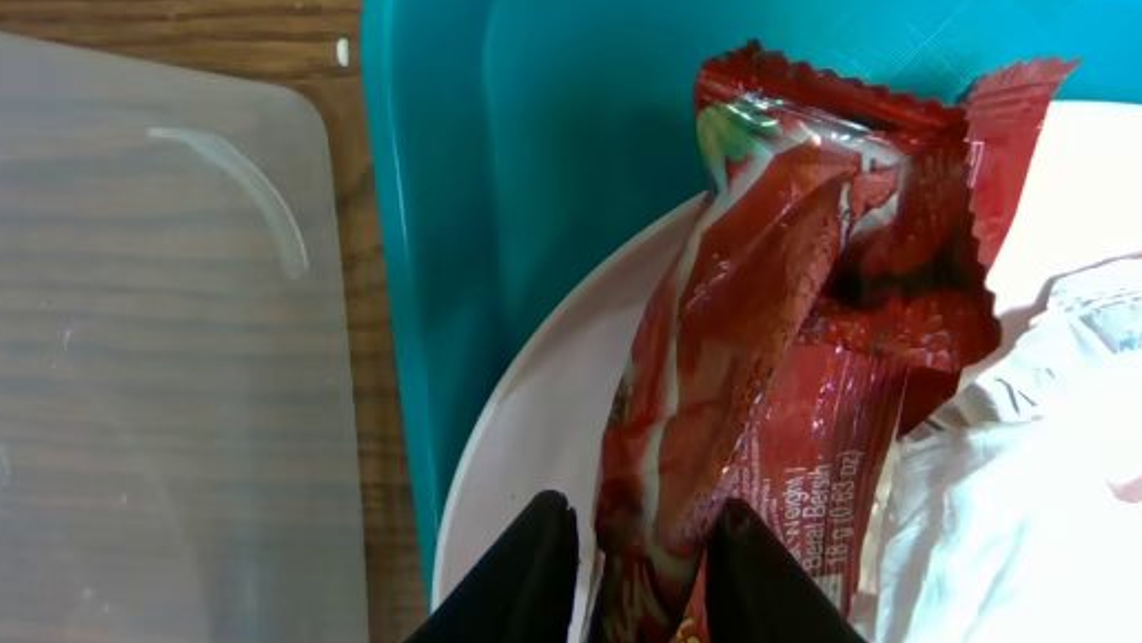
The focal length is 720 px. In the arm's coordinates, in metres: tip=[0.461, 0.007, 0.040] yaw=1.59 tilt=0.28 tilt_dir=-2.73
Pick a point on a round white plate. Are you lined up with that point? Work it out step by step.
Round white plate: at (1140, 167)
Spot straight below the gripper: (636, 527)
Error right in the picture ≈ 0.068 m
Error up in the picture ≈ 0.048 m
Picture right, in the arm's axes = (cos(yaw), sin(yaw)) = (cos(1.59), sin(1.59)) = (-0.019, 1.000)
Picture up, in the arm's axes = (-sin(yaw), cos(yaw)) = (-1.000, -0.019)
Move = error right · picture right + error up · picture up = 0.068 · (-0.019, 1.000) + 0.048 · (-1.000, -0.019) = (-0.049, 0.067) m
Target = tip + move = (0.461, 0.007) + (-0.049, 0.067) = (0.412, 0.074) m
Length of the move = √((-0.049)² + 0.067²) = 0.083 m
Lined up (within 0.02 m)? 0.083 ≥ 0.02, so no
